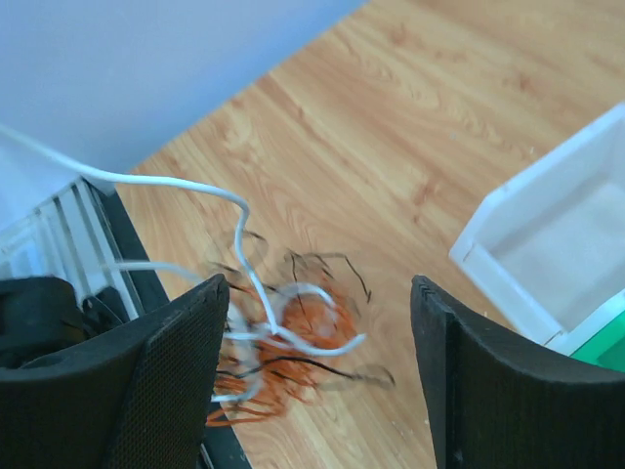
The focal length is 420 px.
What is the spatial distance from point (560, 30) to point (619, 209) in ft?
0.836

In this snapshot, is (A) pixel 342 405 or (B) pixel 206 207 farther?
(B) pixel 206 207

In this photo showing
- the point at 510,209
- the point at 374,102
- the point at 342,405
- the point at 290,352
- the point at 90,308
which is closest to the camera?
the point at 510,209

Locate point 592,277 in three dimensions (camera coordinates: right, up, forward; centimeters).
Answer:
(23.7, -3.7, 33.9)

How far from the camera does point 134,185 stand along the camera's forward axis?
1.915 feet

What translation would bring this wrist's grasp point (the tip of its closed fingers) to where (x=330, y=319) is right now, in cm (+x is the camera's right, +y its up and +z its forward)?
(1.5, -6.2, 25.0)

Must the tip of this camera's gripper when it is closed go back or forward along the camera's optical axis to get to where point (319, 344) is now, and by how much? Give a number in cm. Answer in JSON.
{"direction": "forward", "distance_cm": 24.1}

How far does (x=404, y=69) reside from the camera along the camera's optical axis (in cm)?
52.9

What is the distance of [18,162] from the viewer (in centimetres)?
56.6

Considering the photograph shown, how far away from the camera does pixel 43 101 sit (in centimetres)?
53.3

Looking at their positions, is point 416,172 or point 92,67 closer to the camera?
point 416,172

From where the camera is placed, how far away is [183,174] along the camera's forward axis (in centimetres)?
56.3

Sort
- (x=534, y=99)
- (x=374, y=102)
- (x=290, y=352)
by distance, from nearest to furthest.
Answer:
1. (x=290, y=352)
2. (x=534, y=99)
3. (x=374, y=102)

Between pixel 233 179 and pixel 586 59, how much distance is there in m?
0.433

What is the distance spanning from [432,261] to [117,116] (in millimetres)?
468

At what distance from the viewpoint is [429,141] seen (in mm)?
464

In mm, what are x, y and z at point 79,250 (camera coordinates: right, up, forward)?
(-296, -20, 552)

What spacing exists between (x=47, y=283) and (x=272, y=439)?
22.9 cm

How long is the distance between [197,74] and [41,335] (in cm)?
41.7

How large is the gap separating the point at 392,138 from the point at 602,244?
0.241m

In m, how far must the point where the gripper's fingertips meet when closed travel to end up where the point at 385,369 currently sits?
0.241

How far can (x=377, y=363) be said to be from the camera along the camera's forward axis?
36.5 cm

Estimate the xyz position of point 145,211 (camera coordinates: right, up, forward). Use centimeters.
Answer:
(-21.2, 3.0, 55.0)

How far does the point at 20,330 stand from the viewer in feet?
1.054

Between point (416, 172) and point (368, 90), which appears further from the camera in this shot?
point (368, 90)

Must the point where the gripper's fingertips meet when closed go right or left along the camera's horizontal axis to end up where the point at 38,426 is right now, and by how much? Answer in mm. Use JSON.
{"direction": "left", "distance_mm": 38}

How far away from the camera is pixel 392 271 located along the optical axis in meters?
0.403
